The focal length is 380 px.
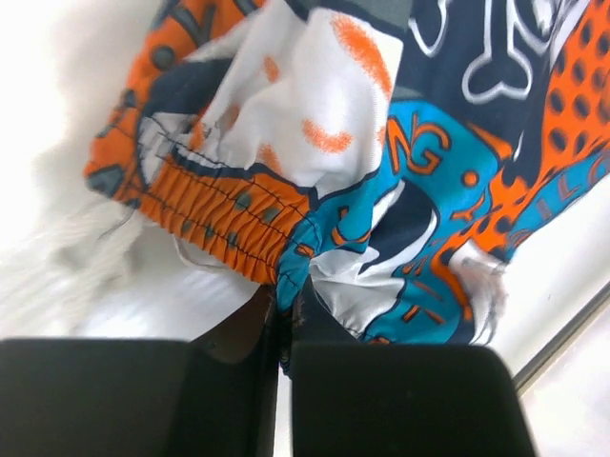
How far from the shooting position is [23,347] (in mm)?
33

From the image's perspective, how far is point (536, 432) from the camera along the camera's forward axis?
0.356m

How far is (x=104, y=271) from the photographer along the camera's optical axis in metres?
0.146

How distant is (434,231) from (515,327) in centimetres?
17.1

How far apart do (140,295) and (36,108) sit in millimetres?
79

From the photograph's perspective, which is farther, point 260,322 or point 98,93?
point 98,93

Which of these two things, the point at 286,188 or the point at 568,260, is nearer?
the point at 286,188

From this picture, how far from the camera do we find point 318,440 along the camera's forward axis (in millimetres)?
28

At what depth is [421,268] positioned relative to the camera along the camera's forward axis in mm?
198

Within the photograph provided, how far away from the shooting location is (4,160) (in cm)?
12.4

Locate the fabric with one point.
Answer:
[381,171]

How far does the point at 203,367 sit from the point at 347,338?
4.8 centimetres

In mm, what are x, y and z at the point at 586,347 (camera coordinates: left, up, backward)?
(-262, -113, -345)

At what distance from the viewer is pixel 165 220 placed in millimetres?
128

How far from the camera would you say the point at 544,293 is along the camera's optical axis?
303mm

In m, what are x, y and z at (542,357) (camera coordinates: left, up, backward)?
(-0.211, -0.116, -0.329)

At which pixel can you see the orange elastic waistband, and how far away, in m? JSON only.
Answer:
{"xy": [224, 214], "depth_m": 0.128}

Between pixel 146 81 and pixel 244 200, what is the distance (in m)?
0.050

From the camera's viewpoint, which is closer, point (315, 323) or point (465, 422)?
point (465, 422)
